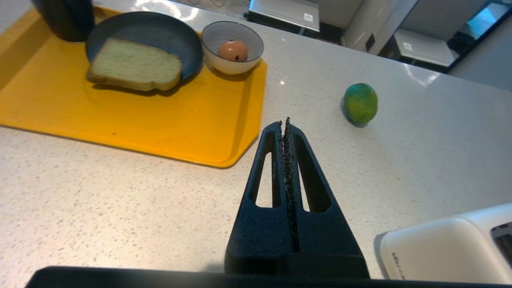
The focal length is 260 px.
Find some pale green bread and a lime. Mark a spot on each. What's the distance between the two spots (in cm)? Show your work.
Pale green bread: at (135, 64), depth: about 42.4 cm
Lime: at (361, 103), depth: about 47.4 cm
Gap in the image plane: about 40.0 cm
Depth gap = 47.4 - 42.4 = 5.0 cm
Total distance = sqrt(gap in the image plane^2 + depth gap^2) = sqrt(40.0^2 + 5.0^2) = 40.3 cm
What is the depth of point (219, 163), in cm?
38.4
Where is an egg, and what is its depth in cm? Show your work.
Pixel: (233, 50)
Edge pixels: (218, 49), (247, 52)
Apparent size = sqrt((247 - 218)^2 + (52 - 49)^2) = 29 px
Actual size: about 5.5 cm
Distance from the camera = focal length * actual size / apparent size = 260 * 5.5 / 29 = 49.3 cm
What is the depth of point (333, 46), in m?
0.640
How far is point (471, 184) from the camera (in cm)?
49.5
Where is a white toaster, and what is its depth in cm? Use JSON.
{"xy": [448, 248], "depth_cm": 27.2}
